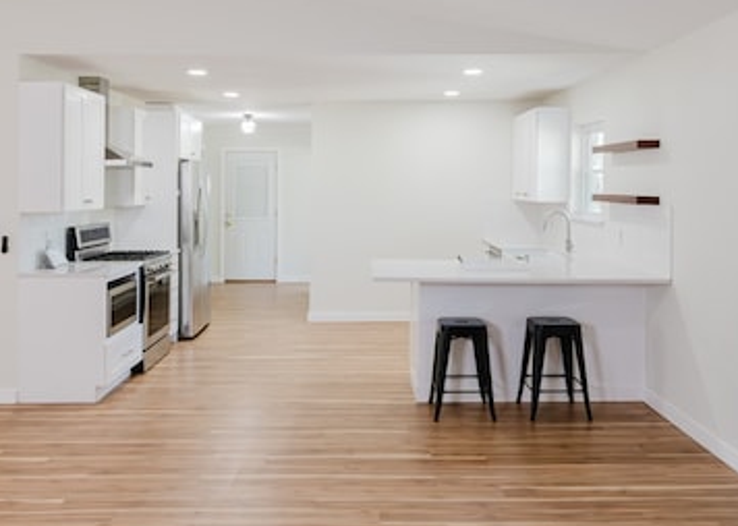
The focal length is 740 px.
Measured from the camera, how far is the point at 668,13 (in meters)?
3.93

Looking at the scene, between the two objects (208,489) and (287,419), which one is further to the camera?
(287,419)

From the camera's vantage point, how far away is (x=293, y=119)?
9890 millimetres

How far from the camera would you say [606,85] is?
5.84 metres

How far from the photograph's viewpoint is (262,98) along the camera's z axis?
24.6 ft

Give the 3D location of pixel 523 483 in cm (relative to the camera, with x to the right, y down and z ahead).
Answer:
(76, 109, 374)

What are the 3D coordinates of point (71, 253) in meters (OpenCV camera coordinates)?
(-2.30, -0.08, 5.72)

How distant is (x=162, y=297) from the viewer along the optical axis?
6.37 m

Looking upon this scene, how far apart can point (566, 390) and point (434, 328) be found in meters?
0.98

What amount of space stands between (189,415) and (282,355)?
177 centimetres

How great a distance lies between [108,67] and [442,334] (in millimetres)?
3170

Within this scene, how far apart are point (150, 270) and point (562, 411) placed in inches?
131

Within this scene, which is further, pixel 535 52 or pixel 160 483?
pixel 535 52

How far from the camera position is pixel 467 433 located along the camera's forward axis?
4.50 m

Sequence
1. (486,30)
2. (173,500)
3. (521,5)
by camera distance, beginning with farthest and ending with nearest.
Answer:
(486,30) → (521,5) → (173,500)

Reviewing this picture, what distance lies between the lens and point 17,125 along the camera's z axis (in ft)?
16.1

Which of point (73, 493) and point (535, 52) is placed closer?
point (73, 493)

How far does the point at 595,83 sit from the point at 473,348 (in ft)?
8.47

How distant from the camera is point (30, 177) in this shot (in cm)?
492

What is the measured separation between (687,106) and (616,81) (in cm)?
129

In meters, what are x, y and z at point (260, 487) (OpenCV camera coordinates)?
(-0.53, 1.09, 3.65)

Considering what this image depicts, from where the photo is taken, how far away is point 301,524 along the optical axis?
128 inches

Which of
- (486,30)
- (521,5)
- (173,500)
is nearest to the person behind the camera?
(173,500)
